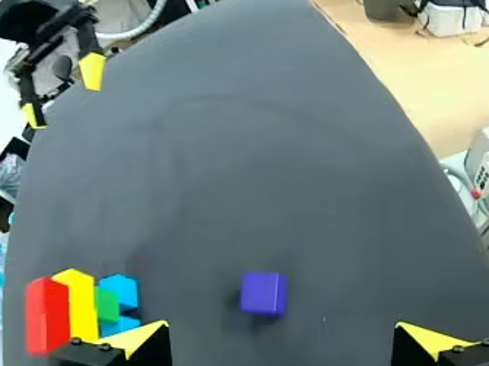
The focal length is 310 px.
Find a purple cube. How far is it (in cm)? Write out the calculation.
Position in the image: (263, 296)
Endpoints: (264, 273), (264, 314)
Apparent size = 314 - 273 = 41 px
True size ≈ 3.2 cm
Distance = focal length × true size / apparent size = 310 × 3.2 / 41 = 24.2 cm
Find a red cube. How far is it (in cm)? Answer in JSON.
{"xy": [47, 296], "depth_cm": 18.2}
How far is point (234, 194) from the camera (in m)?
0.316
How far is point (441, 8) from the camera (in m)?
1.189
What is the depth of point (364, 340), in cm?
22.5
